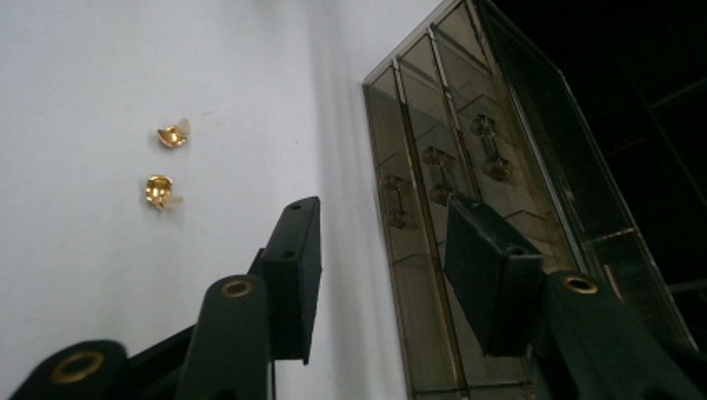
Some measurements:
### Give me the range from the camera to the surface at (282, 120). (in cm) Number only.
22.2

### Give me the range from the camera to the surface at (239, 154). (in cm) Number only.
19.2

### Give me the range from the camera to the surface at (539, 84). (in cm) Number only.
23.8

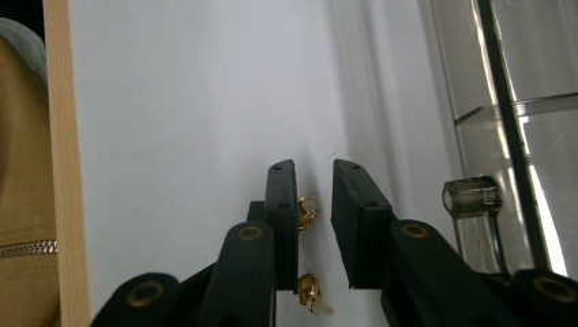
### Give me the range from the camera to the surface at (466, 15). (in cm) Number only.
12.9

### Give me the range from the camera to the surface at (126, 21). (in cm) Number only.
13.7

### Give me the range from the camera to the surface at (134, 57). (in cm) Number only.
13.5

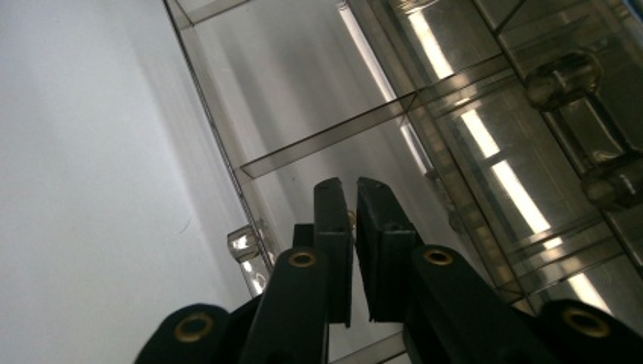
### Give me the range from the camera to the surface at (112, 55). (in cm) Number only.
16.5

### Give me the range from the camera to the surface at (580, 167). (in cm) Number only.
7.5

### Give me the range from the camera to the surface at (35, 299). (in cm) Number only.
13.9

